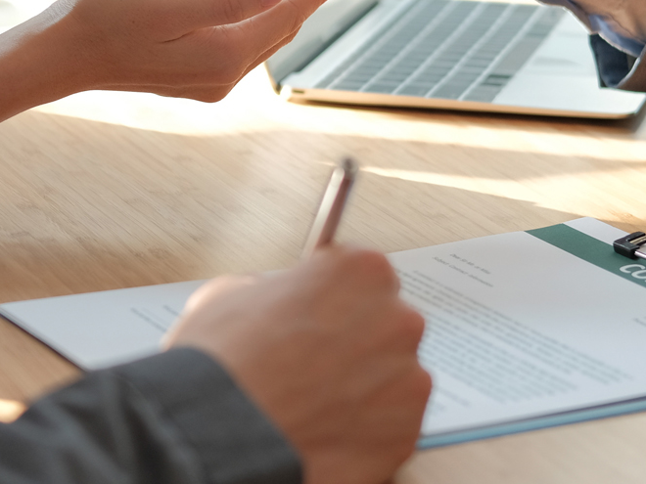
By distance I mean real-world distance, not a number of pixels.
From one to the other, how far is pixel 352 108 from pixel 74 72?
0.29m

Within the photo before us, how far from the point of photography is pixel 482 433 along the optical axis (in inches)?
21.1

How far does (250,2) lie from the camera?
0.79 metres

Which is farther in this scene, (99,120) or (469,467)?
(99,120)

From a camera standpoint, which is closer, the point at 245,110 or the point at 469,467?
the point at 469,467

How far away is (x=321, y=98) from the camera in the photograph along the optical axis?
1030 millimetres

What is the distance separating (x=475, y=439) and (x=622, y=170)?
1.33 feet

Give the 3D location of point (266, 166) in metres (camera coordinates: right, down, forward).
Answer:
(-0.04, -0.05, 0.88)

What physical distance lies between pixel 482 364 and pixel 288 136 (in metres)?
0.39

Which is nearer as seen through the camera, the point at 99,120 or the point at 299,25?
the point at 299,25

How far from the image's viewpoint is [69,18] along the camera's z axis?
78 cm

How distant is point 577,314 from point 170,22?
30 cm

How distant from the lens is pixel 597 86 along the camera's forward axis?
1.06m

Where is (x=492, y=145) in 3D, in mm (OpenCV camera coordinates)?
(122, -70, 941)

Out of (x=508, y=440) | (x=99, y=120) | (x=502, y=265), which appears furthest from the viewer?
(x=99, y=120)

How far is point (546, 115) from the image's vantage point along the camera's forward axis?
1.01m

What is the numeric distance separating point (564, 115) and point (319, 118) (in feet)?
0.62

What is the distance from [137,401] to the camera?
452mm

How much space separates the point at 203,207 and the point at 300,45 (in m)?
0.32

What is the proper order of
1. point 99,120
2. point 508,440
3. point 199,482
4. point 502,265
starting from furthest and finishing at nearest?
point 99,120, point 502,265, point 508,440, point 199,482

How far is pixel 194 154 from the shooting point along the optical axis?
906 millimetres

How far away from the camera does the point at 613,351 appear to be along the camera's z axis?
0.61m

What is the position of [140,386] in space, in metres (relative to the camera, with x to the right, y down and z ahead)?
(-0.07, 0.05, 0.46)
